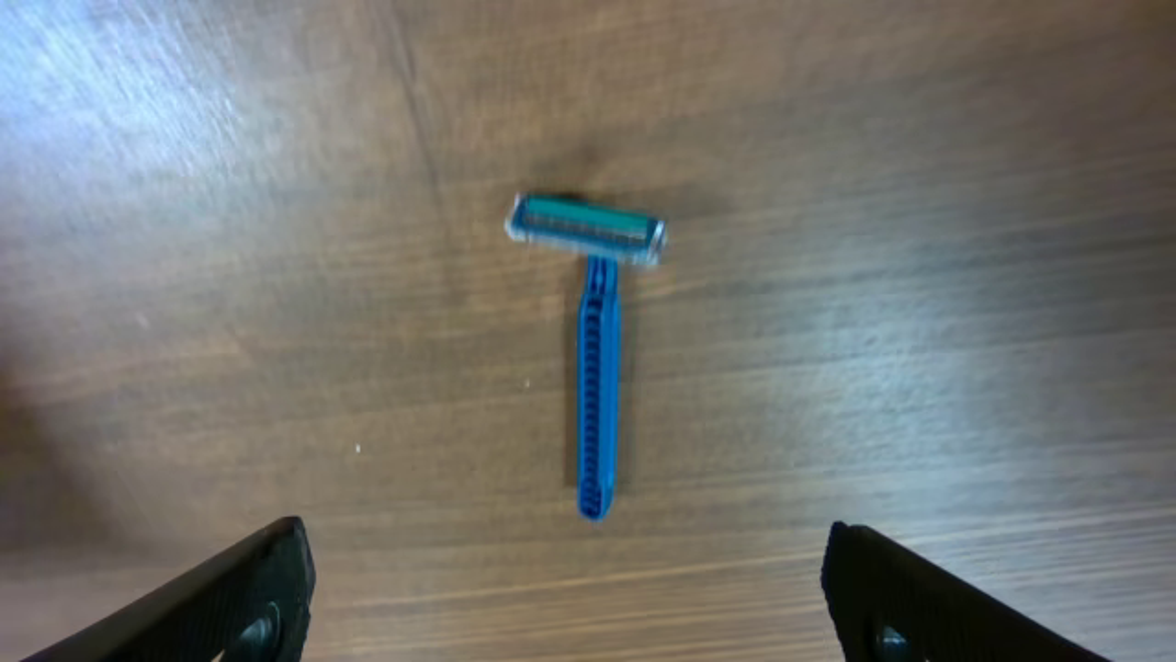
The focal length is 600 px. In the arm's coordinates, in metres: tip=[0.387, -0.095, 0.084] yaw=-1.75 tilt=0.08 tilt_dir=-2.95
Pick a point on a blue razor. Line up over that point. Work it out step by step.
Blue razor: pixel (618, 238)
Spot straight below the gripper: (575, 302)
Error right in the picture ≈ 0.011 m
Error up in the picture ≈ 0.022 m
Picture right, in the arm's axes = (cos(yaw), sin(yaw)) = (cos(-1.75), sin(-1.75)) = (-0.178, -0.984)
Picture up, in the arm's axes = (-sin(yaw), cos(yaw)) = (0.984, -0.178)
Move = error right × picture right + error up × picture up = 0.011 × (-0.178, -0.984) + 0.022 × (0.984, -0.178) = (0.020, -0.015) m
New position = tip + move = (0.387, -0.095) + (0.020, -0.015) = (0.407, -0.110) m
Length of the move = √(0.020² + (-0.015)²) = 0.025 m
Already lined up (within 0.02 m)? 0.025 ≥ 0.02, so no
